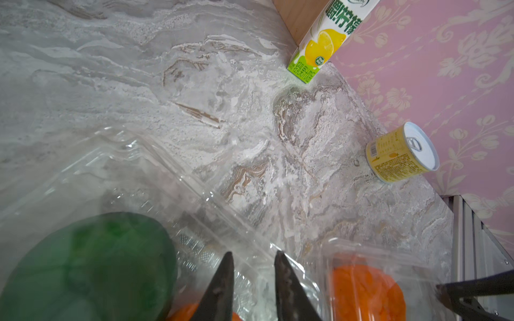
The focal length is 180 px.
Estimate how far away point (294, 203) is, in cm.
21.0
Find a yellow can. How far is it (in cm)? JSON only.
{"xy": [400, 154], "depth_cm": 26.2}
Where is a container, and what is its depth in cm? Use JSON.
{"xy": [343, 14], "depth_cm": 22.3}
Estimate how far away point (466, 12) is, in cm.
28.8
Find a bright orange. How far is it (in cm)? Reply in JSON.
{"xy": [368, 294], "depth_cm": 15.3}
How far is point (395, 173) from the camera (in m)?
0.278
